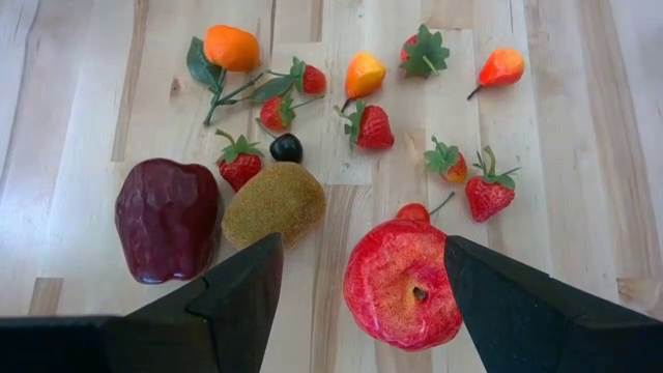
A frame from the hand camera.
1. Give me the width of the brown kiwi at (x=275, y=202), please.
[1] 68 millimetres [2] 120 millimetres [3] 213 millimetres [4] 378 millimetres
[1]
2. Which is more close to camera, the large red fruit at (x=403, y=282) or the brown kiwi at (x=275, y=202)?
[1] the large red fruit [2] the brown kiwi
[1]
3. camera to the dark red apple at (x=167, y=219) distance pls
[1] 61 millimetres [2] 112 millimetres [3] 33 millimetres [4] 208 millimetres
[4]
